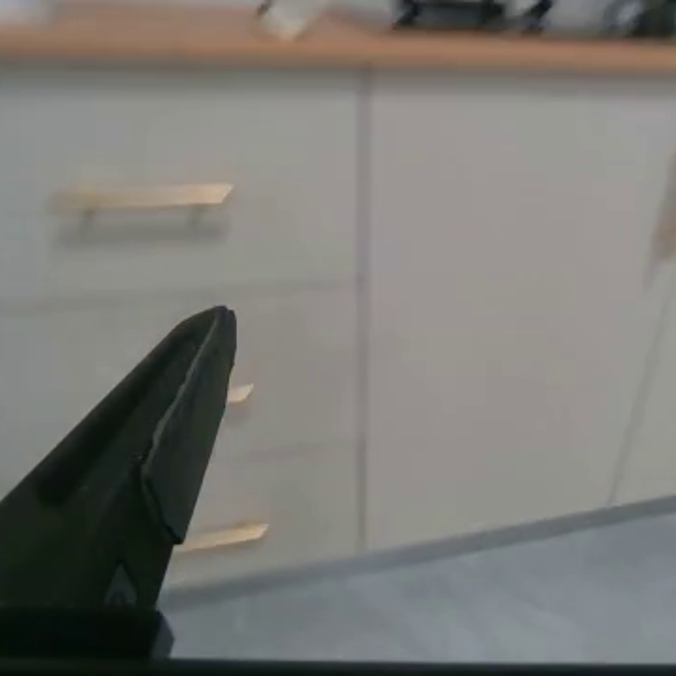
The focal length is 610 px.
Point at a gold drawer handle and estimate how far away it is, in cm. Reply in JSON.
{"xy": [203, 196], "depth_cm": 58.3}
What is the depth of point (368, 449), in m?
0.832
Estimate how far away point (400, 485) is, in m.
0.890
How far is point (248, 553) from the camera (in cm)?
87.8
